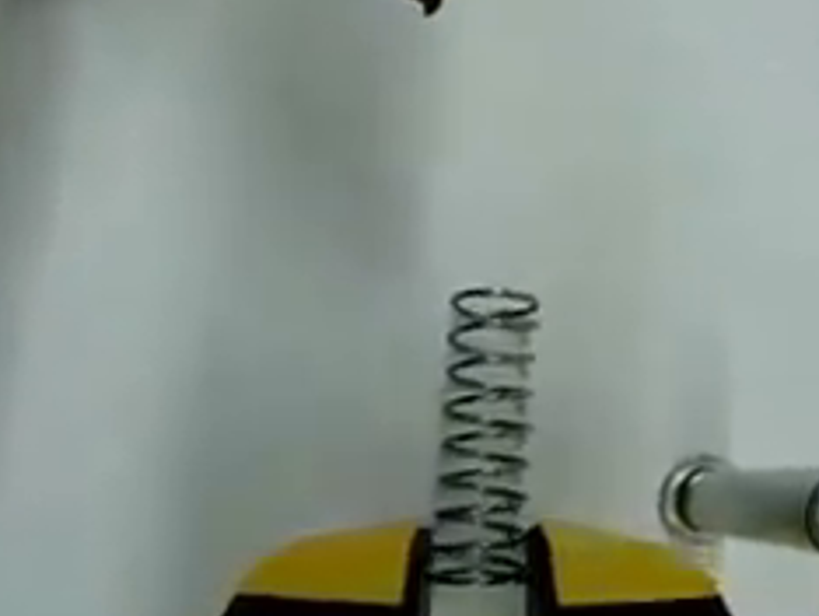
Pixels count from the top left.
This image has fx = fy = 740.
1. For the spring at [491, 418], is its width over 30mm?
A) Yes
B) No
B)
2. Which has the larger distance to the camera, the spring at [491, 418] or the bare pin at [771, 512]?
A) the spring
B) the bare pin
A)
